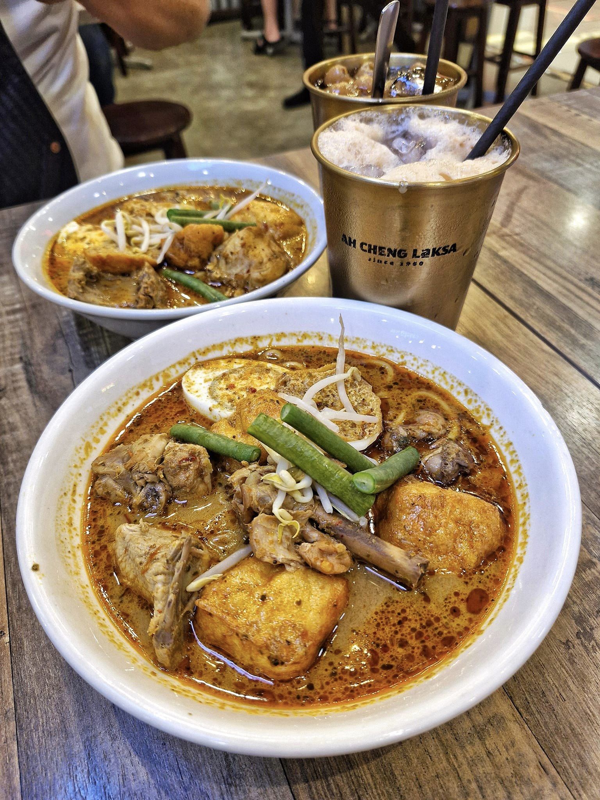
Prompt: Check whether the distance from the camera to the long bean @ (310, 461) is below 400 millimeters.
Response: Yes.

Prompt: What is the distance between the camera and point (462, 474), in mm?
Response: 295

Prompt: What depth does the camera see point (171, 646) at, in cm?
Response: 24.4

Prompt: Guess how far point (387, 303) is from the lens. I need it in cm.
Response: 34.1

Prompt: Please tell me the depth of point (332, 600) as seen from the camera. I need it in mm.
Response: 250

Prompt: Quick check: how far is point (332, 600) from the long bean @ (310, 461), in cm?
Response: 5.3

